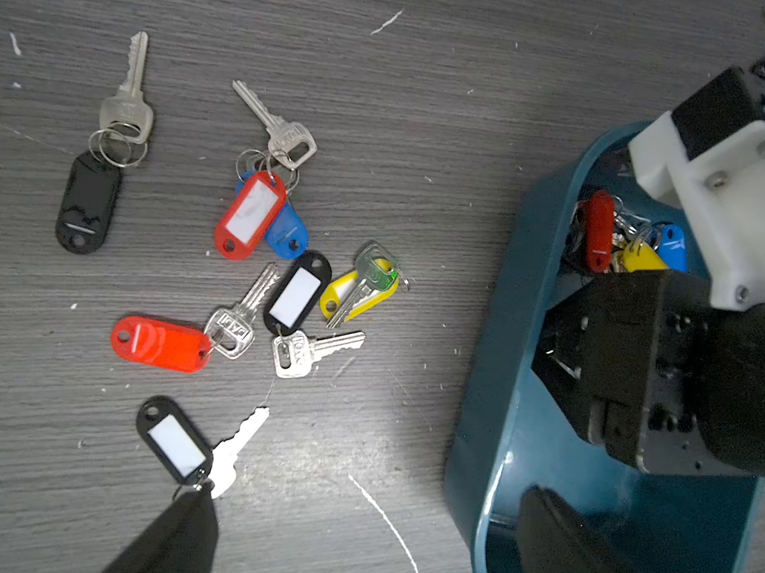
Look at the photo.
1. If this image were spun half a turn, would the gripper appear right of the red tag at (239, 231)?
No.
2. Suppose the robot is aiming for the black-tagged key at (93, 181) but is positioned above the black tag at (303, 283) by mistake. To fix this, should it move left or right?
Left.
3. Would moving the black-tagged key at (93, 181) a bit to the right, as the camera sees it, bring it sideways closer to the black tag at (303, 283)?
Yes.
